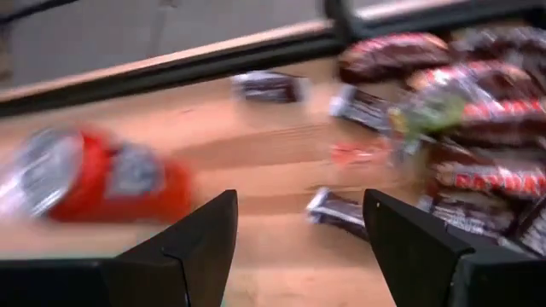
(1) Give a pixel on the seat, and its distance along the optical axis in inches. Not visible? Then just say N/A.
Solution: N/A
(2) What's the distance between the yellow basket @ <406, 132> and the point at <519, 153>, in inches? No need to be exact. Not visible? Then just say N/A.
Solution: N/A
